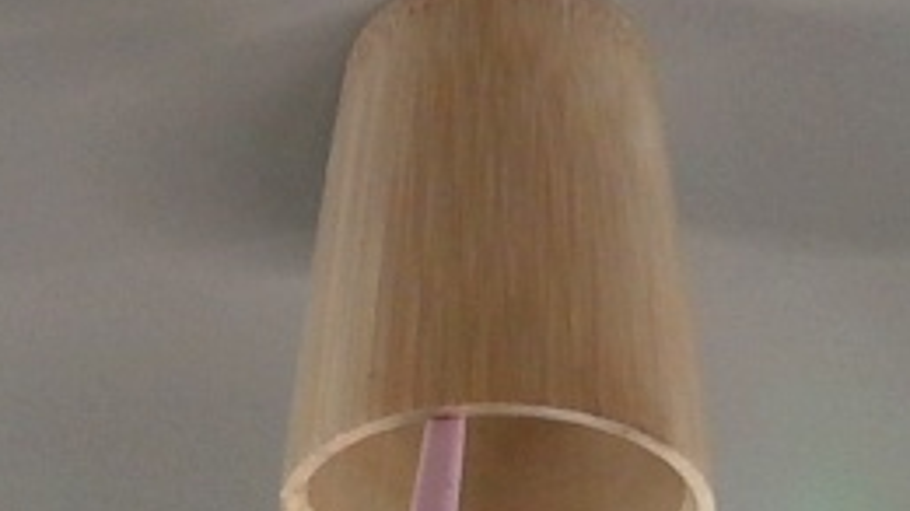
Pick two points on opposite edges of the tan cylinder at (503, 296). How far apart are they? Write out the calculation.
Real span ≈ 7.7 cm
Edge pixels: (314, 276), (686, 317)
Span in the image = √((686 - 314)² + (317 - 276)²) = 374 px
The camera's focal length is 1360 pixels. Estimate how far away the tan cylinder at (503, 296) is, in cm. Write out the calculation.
Distance from the camera = focal length · real span / span in the image = 1360 · 7.7 / 374 = 28.0 cm
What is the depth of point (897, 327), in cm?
41.4
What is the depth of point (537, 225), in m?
0.266
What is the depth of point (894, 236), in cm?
38.4
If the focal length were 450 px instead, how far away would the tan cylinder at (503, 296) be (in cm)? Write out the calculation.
Distance from the camera = focal length · real span / span in the image = 450 · 7.7 / 374 = 9.3 cm
